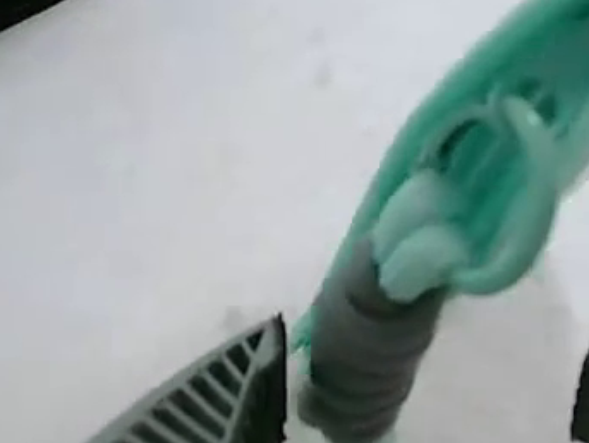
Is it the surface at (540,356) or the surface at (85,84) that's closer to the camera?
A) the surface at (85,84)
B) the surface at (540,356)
B
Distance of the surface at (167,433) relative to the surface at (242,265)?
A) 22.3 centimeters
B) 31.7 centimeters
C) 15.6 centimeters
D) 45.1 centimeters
A
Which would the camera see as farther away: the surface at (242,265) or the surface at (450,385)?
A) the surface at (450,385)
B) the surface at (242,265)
B
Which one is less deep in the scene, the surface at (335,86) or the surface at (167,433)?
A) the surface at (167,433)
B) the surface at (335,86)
A
